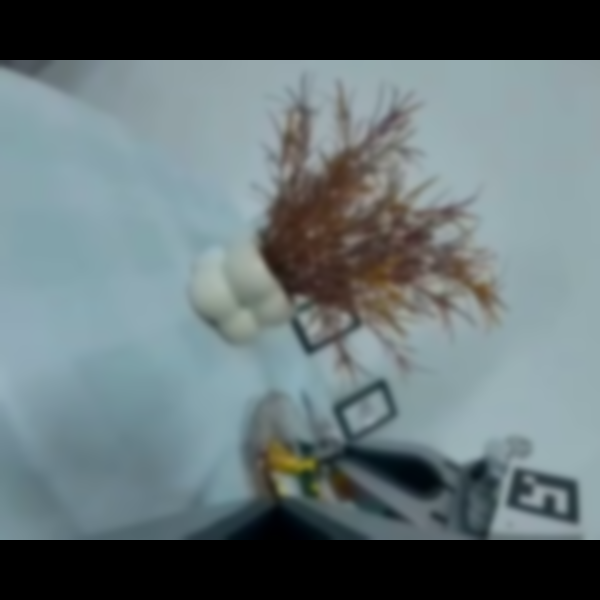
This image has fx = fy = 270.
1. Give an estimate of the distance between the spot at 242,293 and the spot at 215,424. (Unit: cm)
11.3 centimetres.
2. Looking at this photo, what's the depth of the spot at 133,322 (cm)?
16.0 centimetres.
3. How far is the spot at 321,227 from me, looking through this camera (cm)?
20.0 centimetres.
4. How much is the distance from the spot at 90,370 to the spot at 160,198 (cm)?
22.6 centimetres.
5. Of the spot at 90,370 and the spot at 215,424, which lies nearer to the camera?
The spot at 90,370.
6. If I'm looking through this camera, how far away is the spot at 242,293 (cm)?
23.7 centimetres.
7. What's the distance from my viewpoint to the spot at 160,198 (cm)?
27.9 centimetres.
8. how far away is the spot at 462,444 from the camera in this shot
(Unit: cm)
66.3 centimetres.
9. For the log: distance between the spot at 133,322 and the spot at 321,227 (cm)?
14.5 centimetres.
